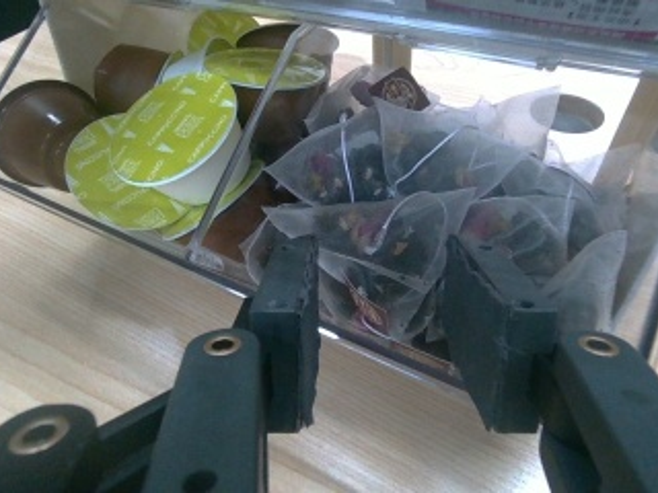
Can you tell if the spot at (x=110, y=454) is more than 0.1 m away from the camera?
No.
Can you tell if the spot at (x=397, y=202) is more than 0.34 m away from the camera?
No.
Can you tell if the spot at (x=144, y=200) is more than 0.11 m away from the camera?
Yes.
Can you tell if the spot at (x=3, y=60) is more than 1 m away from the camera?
No.
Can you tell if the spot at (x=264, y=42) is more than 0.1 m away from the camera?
Yes.
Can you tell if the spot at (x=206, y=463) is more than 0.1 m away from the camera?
No.
